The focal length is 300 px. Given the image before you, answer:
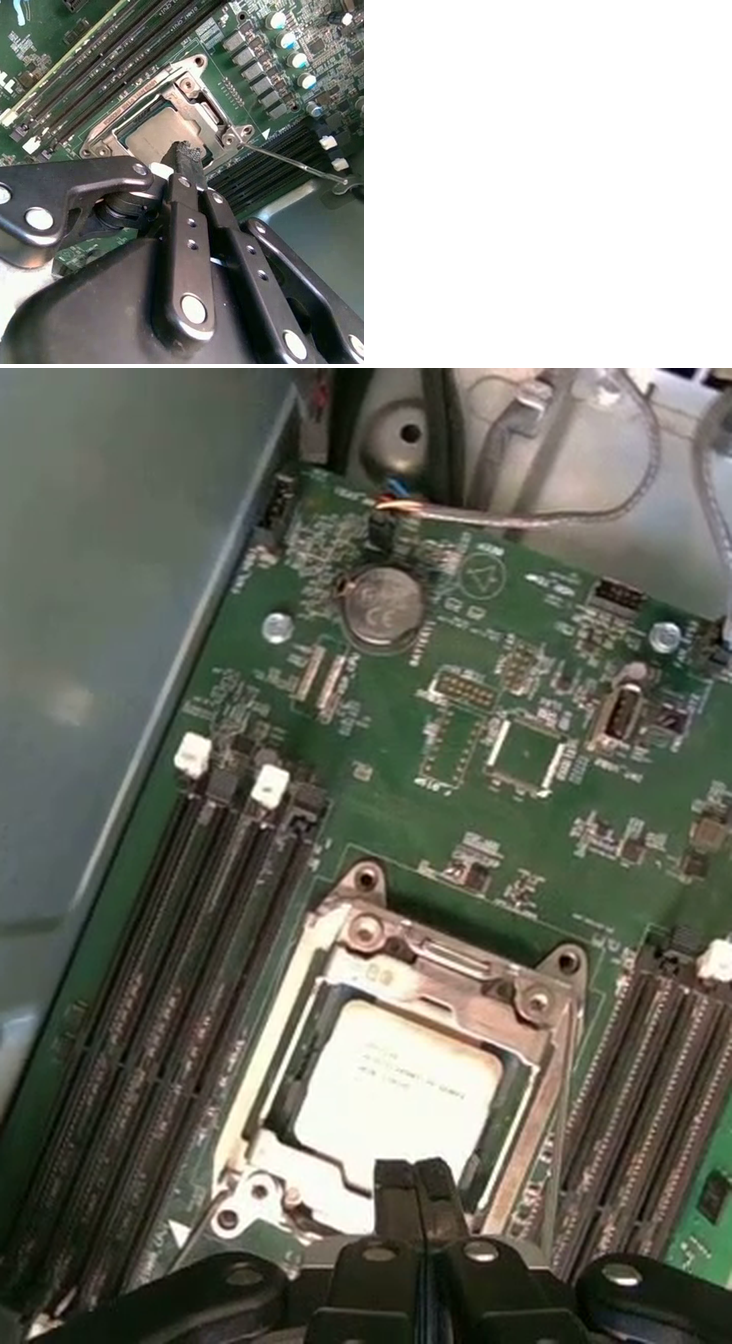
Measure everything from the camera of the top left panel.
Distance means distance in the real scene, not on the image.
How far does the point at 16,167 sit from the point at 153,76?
0.12 meters

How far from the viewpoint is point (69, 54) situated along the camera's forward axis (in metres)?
0.14

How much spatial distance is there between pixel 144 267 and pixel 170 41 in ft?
0.44

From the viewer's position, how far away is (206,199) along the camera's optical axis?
12.3cm

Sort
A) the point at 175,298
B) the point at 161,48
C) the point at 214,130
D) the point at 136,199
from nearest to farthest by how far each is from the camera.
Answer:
the point at 175,298 → the point at 136,199 → the point at 161,48 → the point at 214,130

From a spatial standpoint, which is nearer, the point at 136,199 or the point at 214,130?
the point at 136,199

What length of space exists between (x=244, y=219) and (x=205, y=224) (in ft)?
0.50

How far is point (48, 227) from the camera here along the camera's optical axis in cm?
6.7

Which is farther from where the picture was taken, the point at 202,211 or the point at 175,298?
the point at 202,211

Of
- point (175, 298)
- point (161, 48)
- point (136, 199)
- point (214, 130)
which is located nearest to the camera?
point (175, 298)

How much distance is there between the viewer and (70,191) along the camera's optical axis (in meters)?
0.08

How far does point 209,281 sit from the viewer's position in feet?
0.24

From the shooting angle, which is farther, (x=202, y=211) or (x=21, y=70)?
(x=21, y=70)

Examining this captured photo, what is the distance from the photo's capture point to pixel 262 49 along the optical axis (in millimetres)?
175

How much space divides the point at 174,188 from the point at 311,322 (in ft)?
0.20

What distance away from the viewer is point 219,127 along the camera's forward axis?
198 mm

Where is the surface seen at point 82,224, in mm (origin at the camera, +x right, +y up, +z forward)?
(-33, -14, 98)

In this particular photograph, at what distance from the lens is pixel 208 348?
2.53 inches

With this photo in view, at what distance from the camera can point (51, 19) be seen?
0.514 ft

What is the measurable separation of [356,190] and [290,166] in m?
0.04

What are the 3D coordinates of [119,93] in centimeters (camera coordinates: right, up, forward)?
(-3.8, 5.3, 17.7)

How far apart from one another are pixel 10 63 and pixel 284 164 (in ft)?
0.61

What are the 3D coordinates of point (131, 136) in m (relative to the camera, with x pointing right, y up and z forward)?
(-0.032, 0.029, 0.189)
